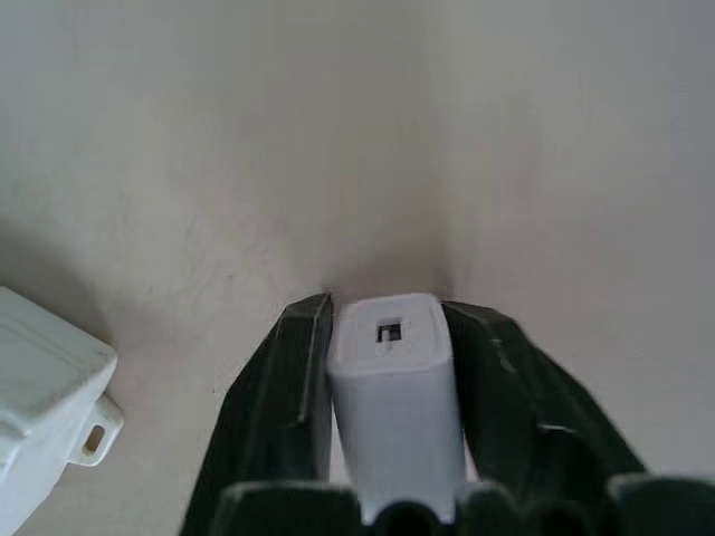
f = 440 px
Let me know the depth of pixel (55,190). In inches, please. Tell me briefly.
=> The depth of pixel (55,190) is 4.0 in.
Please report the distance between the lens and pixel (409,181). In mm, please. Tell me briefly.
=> Pixel (409,181) appears at a camera distance of 96 mm.
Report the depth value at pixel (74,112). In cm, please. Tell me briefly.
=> The distance from the camera to pixel (74,112) is 9.5 cm.
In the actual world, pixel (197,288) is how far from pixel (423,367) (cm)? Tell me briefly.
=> The Euclidean distance from pixel (197,288) to pixel (423,367) measures 6.1 cm.
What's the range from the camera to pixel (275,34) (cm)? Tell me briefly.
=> The camera sees pixel (275,34) at a depth of 8.9 cm.
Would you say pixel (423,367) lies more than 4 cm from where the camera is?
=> Yes
